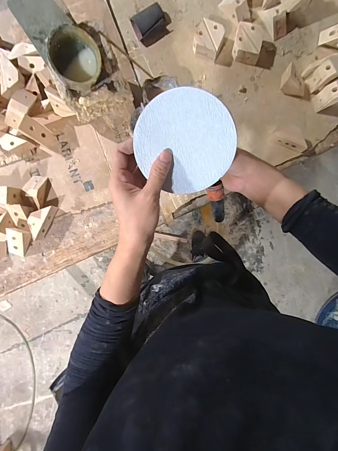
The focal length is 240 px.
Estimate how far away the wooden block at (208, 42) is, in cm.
57.4
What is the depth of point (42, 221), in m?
0.54
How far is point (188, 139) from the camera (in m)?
0.29
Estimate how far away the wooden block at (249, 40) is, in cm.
56.9
